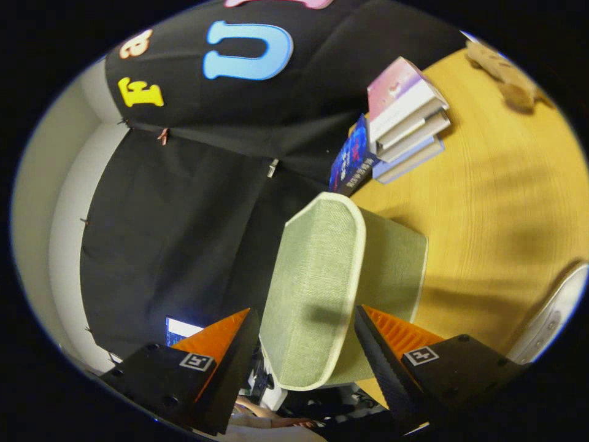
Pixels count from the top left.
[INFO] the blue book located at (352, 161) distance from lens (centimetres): 42
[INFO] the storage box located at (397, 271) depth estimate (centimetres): 21
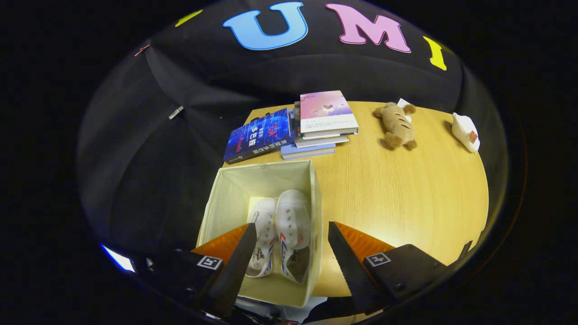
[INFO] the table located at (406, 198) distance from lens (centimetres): 30
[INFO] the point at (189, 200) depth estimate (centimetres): 69
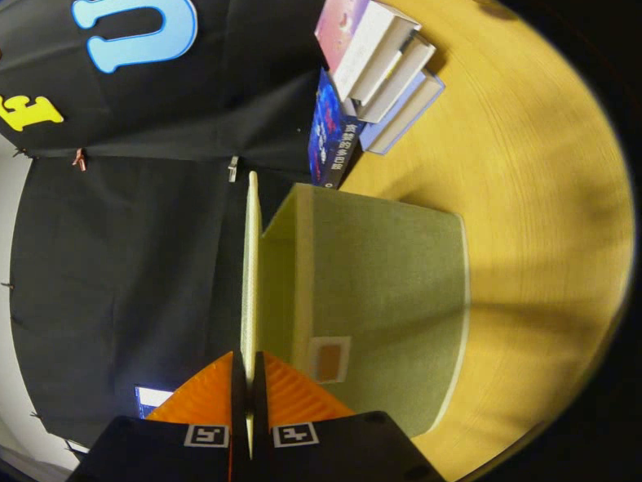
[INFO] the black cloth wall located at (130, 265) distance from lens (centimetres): 82
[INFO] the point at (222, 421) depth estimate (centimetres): 7
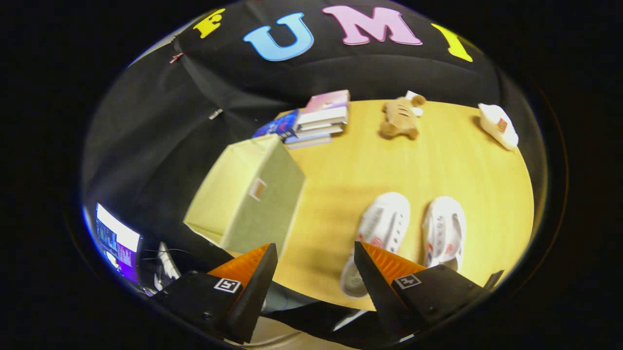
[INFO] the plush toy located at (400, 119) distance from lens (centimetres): 37
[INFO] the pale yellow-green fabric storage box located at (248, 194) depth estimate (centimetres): 25
